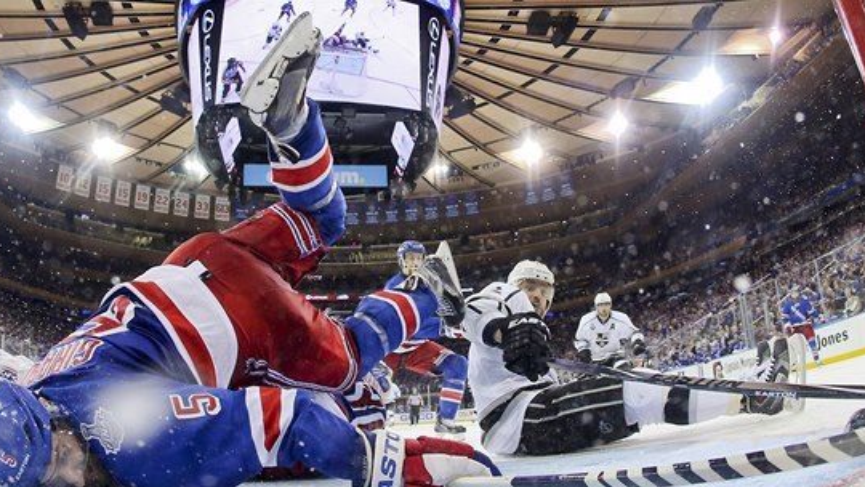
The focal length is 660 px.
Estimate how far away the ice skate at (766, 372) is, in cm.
323.4
